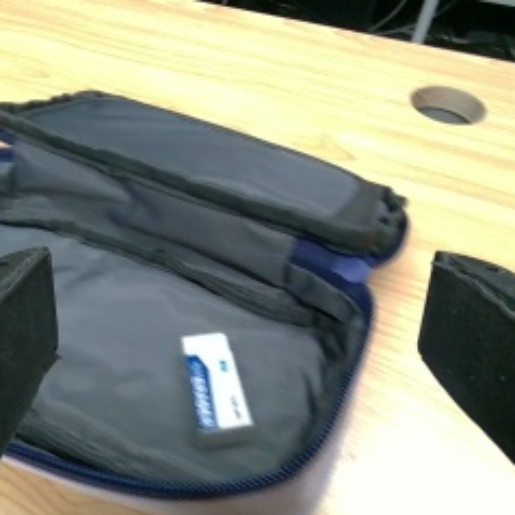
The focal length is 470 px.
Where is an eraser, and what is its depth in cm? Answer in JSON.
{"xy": [221, 410], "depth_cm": 16.1}
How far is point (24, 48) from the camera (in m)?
0.38
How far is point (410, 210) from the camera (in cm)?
25.6
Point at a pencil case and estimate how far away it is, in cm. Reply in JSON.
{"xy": [219, 239], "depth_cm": 20.0}
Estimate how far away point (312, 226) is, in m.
0.18
